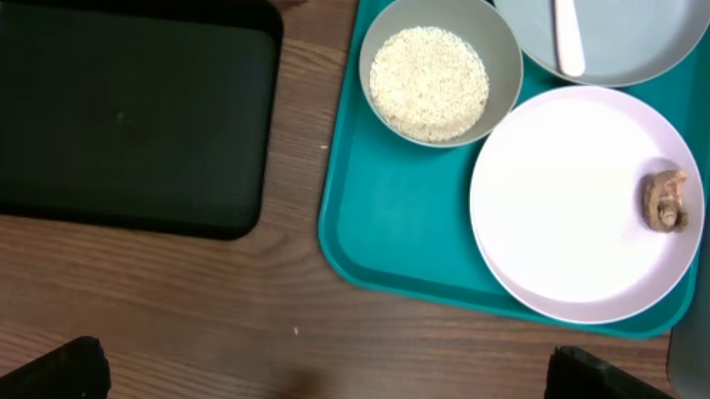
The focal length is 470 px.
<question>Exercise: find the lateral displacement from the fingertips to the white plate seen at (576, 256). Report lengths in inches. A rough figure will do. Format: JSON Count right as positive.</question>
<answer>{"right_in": 8}</answer>
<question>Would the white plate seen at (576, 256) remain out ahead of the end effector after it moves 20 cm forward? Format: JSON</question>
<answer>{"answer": true}</answer>
